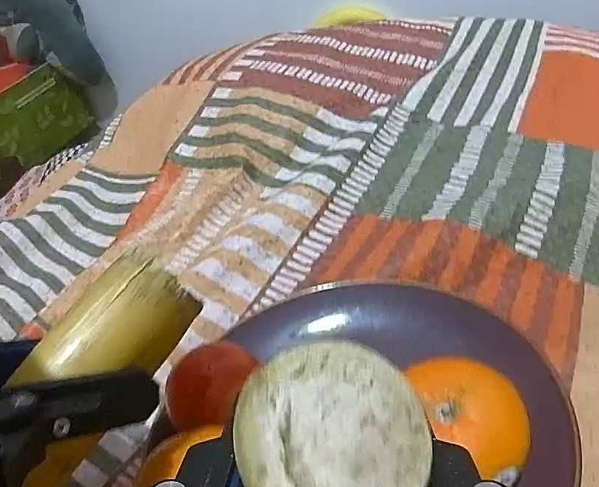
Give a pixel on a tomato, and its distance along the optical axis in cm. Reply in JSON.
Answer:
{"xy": [207, 380], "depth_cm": 16.6}

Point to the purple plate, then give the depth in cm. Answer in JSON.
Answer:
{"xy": [556, 399], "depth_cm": 14.7}

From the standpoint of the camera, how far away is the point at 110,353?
0.437ft

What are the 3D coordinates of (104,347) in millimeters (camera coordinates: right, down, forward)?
(-62, 31, 133)

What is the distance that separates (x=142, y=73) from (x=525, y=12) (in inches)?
40.80

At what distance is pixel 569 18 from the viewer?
795 millimetres

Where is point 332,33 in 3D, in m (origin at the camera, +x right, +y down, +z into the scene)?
(0.031, -0.216, 0.433)

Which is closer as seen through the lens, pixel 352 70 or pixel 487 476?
pixel 487 476

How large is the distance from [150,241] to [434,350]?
7.88 inches

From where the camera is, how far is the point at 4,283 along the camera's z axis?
0.990 ft

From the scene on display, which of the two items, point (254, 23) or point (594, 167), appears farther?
point (254, 23)

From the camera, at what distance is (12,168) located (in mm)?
1093

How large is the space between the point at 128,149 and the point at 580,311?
0.387 m

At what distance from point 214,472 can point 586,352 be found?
0.581ft

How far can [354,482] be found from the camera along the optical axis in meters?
0.070

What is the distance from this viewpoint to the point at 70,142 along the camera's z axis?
49.69 inches

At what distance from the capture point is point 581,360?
0.567 ft

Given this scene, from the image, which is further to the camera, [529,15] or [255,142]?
[529,15]

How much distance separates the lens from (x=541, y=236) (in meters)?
0.237
